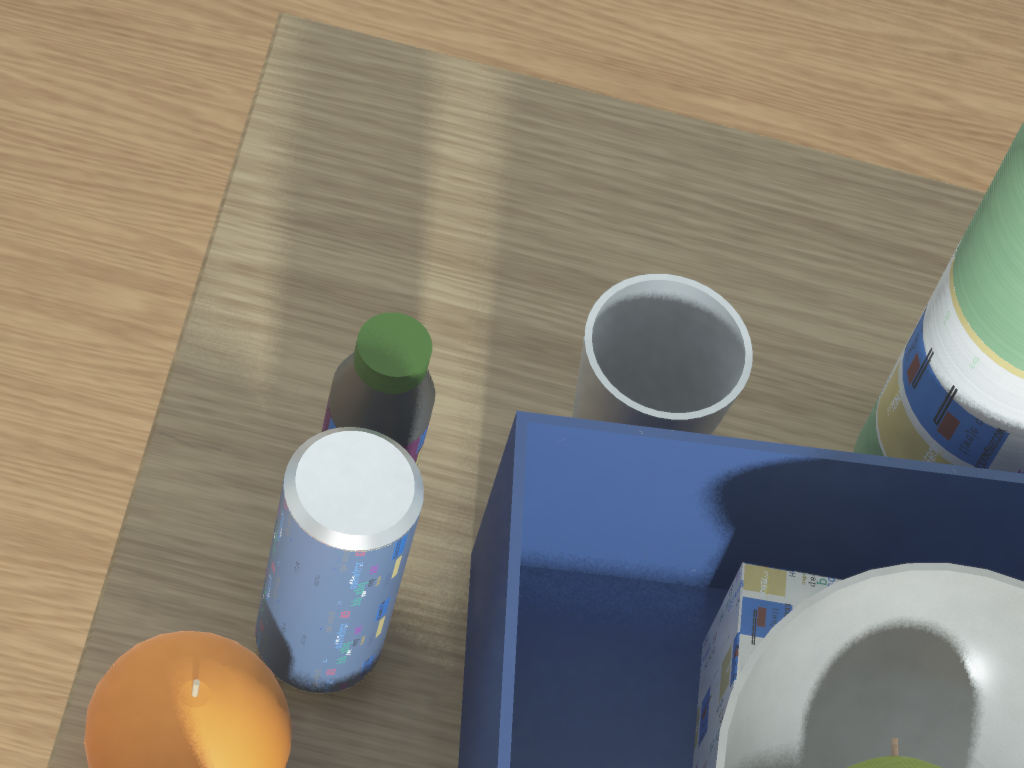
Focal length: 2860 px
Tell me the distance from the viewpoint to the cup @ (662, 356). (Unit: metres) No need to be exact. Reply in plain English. Seen from the camera, the cup @ (662, 356) lies at a depth of 1.2 m.
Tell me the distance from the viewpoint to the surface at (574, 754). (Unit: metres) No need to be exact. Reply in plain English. Seen from the camera, the surface at (574, 754) lies at a depth of 1.2 m.
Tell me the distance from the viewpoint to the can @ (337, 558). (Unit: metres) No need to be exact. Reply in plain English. Seen from the camera, the can @ (337, 558) lies at a depth of 1.1 m.
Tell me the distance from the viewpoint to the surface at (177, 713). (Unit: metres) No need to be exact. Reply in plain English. Seen from the camera, the surface at (177, 713) lies at a depth of 1.1 m.
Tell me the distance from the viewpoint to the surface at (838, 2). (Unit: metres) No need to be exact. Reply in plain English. Seen from the camera, the surface at (838, 2) lies at a depth of 2.4 m.
